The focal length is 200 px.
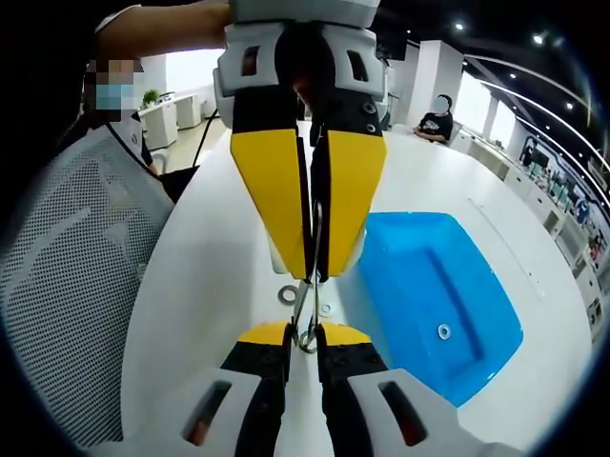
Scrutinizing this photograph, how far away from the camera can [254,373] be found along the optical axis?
0.185 ft

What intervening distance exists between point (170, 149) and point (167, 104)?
80.5cm

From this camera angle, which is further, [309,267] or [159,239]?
[159,239]

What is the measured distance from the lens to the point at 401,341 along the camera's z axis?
0.115 m

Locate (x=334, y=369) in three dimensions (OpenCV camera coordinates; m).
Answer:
(0.010, 0.051, 0.062)

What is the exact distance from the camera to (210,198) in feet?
0.839

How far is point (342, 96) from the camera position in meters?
0.061

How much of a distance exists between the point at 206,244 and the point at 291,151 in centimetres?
17.7

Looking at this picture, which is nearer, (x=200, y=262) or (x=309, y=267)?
(x=309, y=267)

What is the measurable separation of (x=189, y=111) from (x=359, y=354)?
4.251 metres

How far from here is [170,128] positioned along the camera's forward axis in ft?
7.718

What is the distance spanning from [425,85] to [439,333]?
4.431 meters

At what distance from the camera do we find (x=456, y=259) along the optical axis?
0.176 m

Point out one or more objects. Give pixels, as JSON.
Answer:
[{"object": "blue container", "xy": [477, 287]}]

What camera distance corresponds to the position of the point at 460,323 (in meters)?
0.142

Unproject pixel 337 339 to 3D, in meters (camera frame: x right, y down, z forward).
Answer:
(0.014, 0.050, 0.083)

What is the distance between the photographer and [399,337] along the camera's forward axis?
11.7 cm

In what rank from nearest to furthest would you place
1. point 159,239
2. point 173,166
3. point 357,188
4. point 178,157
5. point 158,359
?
point 357,188
point 158,359
point 159,239
point 173,166
point 178,157
